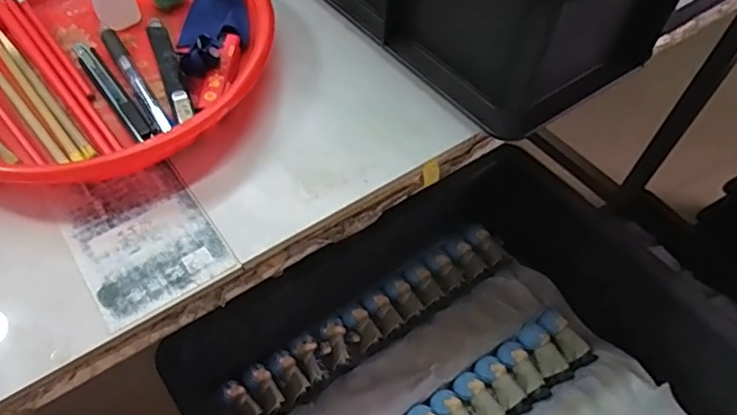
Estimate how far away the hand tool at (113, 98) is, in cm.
38.8
